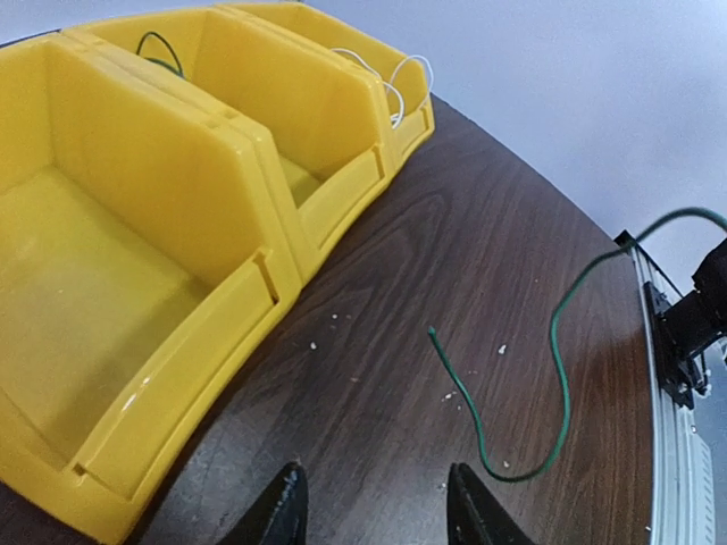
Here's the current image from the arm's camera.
Centering the tool tip on the yellow bin @ (148, 269) calls for a sideways translation of 0.107 metres left.
The along-axis distance from the fingertips to the yellow bin @ (148, 269) works out to 0.082 metres.
In the eye-in-hand camera, the up/down gap between the gripper's aim and the yellow bin @ (148, 269) is 0.028 metres up.
